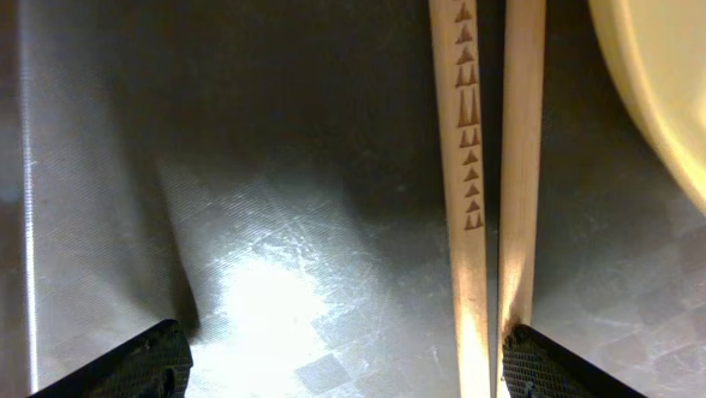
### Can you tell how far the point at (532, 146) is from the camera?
~79 mm

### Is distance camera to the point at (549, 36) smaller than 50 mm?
no

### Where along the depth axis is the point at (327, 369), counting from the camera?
~103 mm

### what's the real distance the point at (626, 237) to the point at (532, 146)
~36 mm

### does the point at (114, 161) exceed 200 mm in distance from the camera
no

